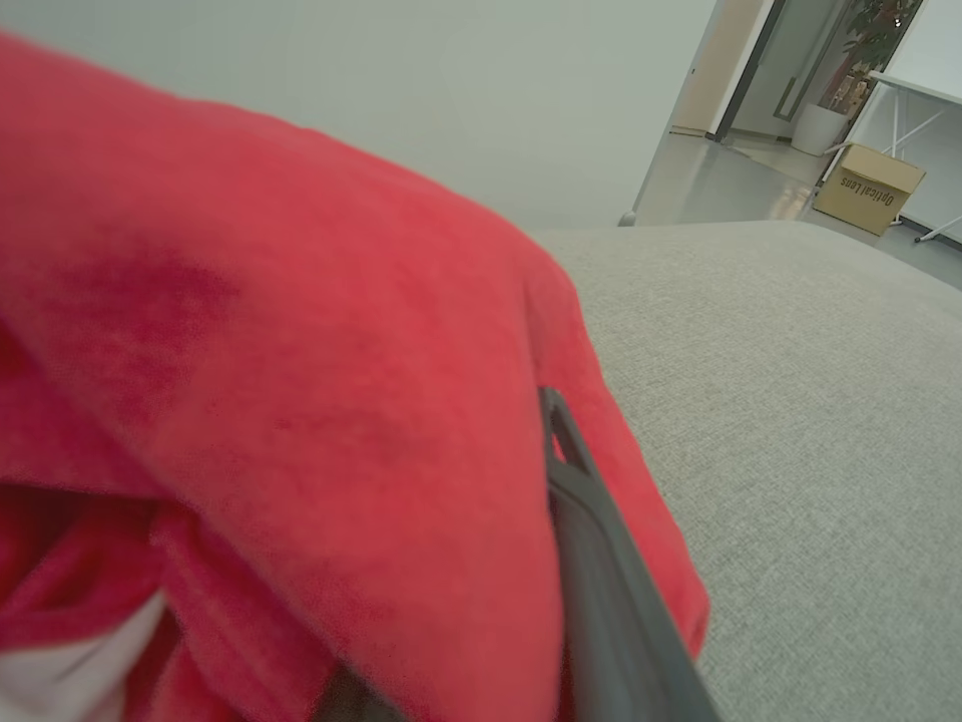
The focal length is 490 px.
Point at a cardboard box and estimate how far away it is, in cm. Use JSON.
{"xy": [868, 189], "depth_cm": 240.3}
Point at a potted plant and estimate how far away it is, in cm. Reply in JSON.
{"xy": [823, 123], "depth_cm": 375.4}
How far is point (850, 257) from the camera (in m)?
0.616
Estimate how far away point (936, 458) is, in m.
0.286
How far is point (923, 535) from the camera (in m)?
0.230
